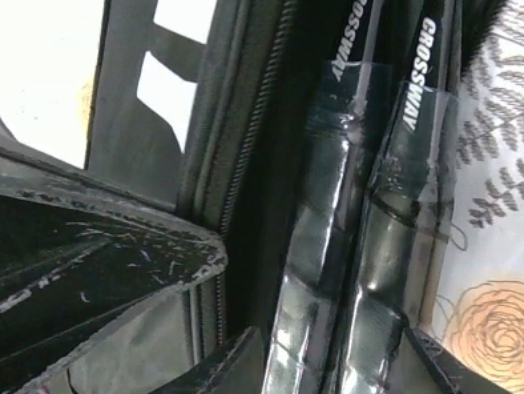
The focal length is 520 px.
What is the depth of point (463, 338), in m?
0.166
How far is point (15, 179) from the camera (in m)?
0.109
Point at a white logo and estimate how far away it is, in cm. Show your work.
Pixel: (427, 29)
Edges: (408, 126), (430, 19)
Apparent span = sqrt((430 - 408)**2 + (126 - 19)**2) = 109 px
Real span ~ 2.7 cm
Distance from the camera = focal length * real span / apparent span = 520 * 2.7 / 109 = 12.9 cm
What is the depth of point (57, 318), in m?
0.132
